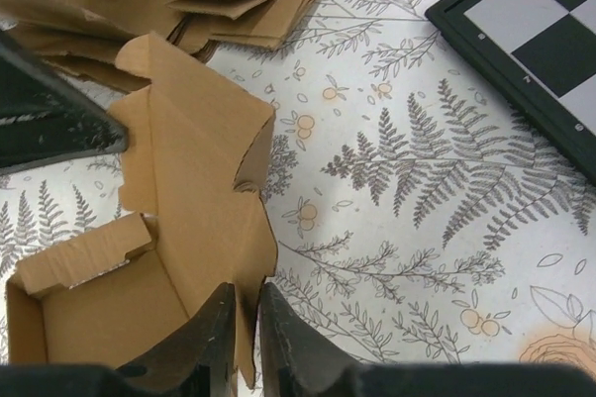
Would you say the box seen at <191, 196> is left or right of the gripper?
left
How much does the wrist need to advance for the fingertips to be even with the box seen at <191, 196>?
5.6 centimetres
